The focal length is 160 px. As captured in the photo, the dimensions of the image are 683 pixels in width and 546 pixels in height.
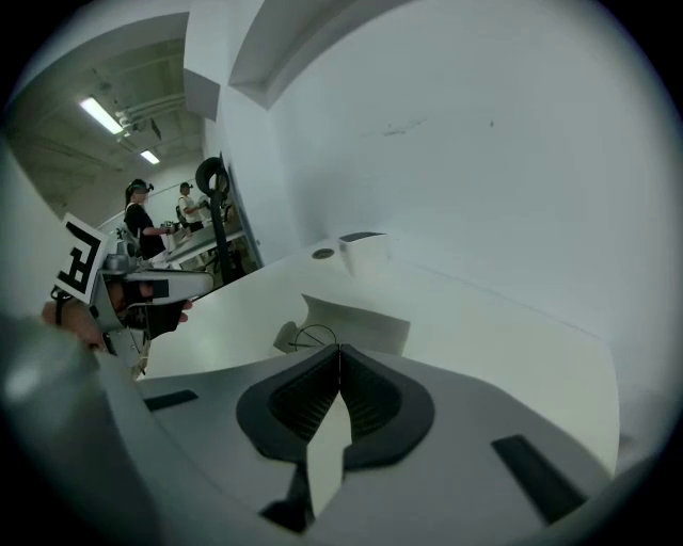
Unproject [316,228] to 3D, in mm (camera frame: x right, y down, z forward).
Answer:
(-102, -162, 606)

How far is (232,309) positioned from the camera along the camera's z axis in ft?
0.974

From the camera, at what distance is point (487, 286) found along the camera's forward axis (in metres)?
0.238

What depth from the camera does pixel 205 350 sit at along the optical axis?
0.212 m

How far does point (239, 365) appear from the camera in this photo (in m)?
0.192

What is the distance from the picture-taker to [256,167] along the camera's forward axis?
0.544 meters

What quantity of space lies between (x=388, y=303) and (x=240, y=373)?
246 millimetres

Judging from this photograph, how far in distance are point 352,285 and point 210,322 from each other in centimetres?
30.5

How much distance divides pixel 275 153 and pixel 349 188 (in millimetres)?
449

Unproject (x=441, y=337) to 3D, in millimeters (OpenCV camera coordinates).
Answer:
(137, 93, 196)

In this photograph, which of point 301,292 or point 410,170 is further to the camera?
point 301,292

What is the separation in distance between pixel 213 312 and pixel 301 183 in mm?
492

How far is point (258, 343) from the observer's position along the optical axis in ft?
0.738

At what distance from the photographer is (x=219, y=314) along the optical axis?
11.31 inches

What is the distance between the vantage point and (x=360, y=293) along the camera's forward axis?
11.88 inches

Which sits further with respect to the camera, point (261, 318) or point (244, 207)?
point (244, 207)

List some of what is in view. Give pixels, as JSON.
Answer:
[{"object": "case", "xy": [358, 319]}]

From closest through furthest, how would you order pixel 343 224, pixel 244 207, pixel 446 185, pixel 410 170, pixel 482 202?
pixel 482 202 → pixel 446 185 → pixel 410 170 → pixel 343 224 → pixel 244 207
